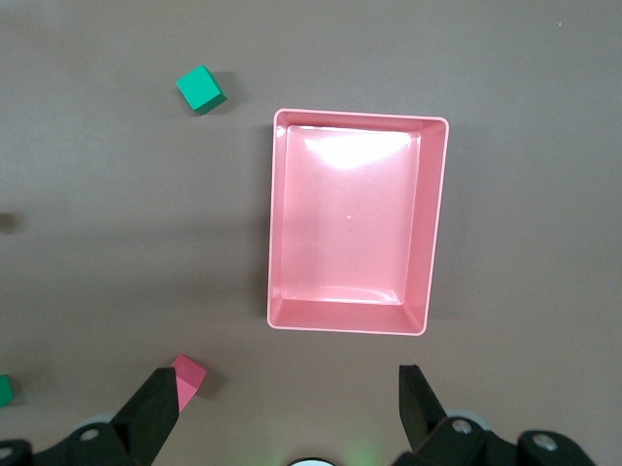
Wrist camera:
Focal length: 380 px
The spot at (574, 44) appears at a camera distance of 57.9 cm.
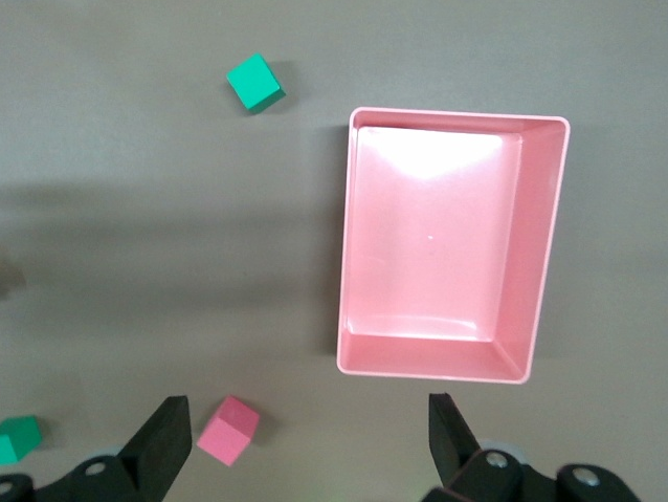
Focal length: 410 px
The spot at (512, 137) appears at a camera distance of 53.3 cm.
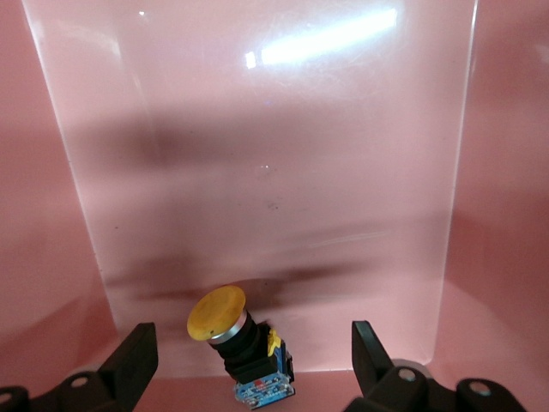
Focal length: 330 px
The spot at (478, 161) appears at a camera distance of 16.4 cm.
